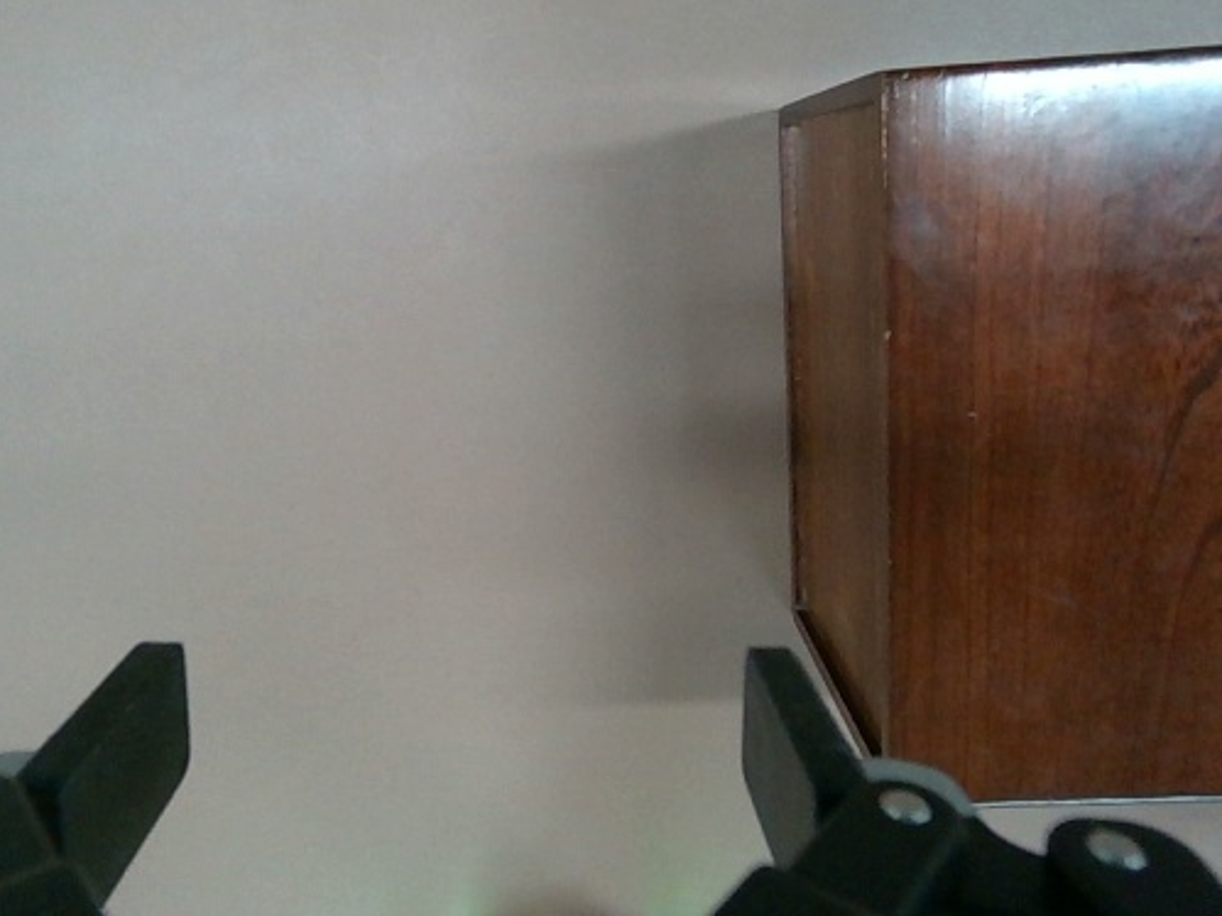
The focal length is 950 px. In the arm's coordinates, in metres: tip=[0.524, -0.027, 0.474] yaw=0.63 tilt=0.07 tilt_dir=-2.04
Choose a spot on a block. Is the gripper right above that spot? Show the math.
Block: at (1042, 255)
Going straight down, the gripper lands at: (554, 345)
Offset right in the picture ~ 0.218 m
Offset up in the picture ~ 0.064 m
Picture right, in the arm's axes = (cos(yaw), sin(yaw)) = (cos(0.63), sin(0.63)) = (0.808, 0.589)
Picture up, in the arm's axes = (-sin(yaw), cos(yaw)) = (-0.589, 0.808)
Move = offset right * picture right + offset up * picture up = 0.218 * (0.808, 0.589) + 0.064 * (-0.589, 0.808) = (0.138, 0.180) m
Target = tip + move = (0.524, -0.027) + (0.138, 0.180) = (0.662, 0.153) m
Length of the move = sqrt(0.138**2 + 0.180**2) = 0.227 m
Lined up (within 0.02 m)? 0.227 >= 0.02, so no
